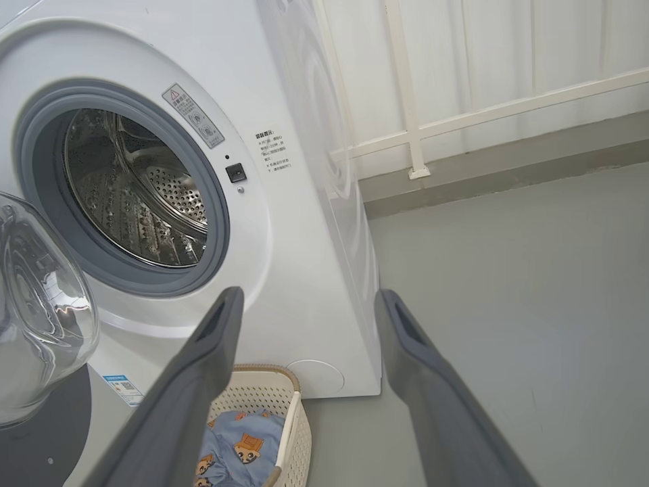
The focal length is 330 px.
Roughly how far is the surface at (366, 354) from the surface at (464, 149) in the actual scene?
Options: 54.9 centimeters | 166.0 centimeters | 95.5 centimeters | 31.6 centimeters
95.5 centimeters
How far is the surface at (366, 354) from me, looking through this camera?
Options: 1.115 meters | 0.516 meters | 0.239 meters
0.516 meters
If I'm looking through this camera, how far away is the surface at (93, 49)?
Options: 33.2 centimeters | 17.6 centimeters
33.2 centimeters
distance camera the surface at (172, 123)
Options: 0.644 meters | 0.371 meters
0.371 meters
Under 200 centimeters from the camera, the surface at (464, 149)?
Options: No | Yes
Yes
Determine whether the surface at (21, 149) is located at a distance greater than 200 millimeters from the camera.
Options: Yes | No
Yes
